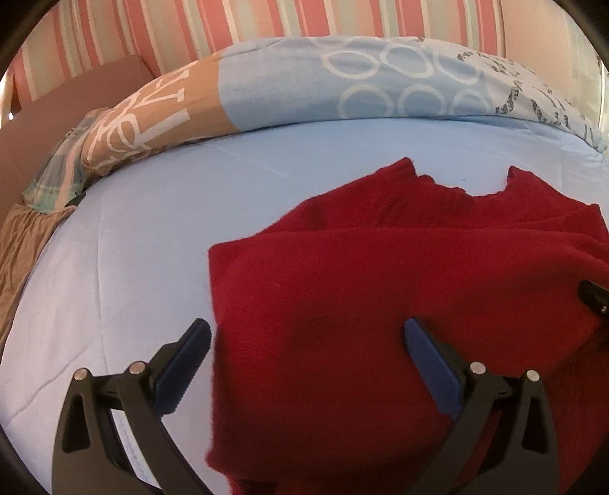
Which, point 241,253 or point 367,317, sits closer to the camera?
point 367,317

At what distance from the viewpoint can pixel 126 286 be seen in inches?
7.10

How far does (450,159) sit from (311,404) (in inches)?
11.02

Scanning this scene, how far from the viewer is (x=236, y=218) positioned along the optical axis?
8.35 inches

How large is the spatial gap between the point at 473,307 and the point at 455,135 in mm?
292

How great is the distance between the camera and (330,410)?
8.5 cm

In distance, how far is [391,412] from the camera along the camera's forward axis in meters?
0.08

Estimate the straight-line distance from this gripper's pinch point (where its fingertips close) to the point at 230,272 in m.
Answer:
0.05

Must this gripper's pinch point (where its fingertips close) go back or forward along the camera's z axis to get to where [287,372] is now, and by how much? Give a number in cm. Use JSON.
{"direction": "back", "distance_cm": 3.3}

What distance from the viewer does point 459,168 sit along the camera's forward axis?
21.0 cm

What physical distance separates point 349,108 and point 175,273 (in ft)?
1.12

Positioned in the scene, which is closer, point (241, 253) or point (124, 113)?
point (241, 253)

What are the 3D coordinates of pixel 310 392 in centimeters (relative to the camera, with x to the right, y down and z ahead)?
(0.3, 6.4, 9.1)

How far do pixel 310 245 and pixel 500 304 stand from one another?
12.3cm

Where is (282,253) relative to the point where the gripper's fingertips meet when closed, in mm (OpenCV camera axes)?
(-13, -33, 10)

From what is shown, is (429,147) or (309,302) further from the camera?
(429,147)

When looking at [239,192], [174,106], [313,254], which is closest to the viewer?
[313,254]

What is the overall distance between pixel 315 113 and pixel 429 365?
378mm

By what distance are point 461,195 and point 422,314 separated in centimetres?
11.6

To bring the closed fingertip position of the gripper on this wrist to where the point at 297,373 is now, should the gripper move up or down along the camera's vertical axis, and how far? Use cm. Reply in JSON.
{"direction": "down", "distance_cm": 2.2}

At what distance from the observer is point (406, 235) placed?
137 mm

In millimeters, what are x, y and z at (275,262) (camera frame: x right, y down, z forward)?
(-17, 7, 137)

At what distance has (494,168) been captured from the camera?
203 mm

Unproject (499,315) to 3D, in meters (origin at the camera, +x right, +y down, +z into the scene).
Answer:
(0.110, 0.037, 0.094)

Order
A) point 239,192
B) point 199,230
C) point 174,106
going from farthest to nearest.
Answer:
point 174,106, point 239,192, point 199,230

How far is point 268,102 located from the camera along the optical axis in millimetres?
330

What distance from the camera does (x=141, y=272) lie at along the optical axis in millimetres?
189
